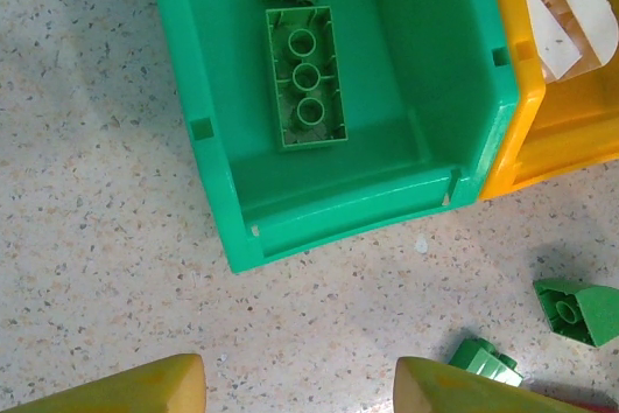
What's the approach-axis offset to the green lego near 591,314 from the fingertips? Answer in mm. 114 millimeters or so.
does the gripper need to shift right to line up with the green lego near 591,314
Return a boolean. True
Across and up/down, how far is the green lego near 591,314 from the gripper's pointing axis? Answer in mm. It's 147 millimeters right and 75 millimeters down.
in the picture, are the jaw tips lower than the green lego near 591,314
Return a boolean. True.
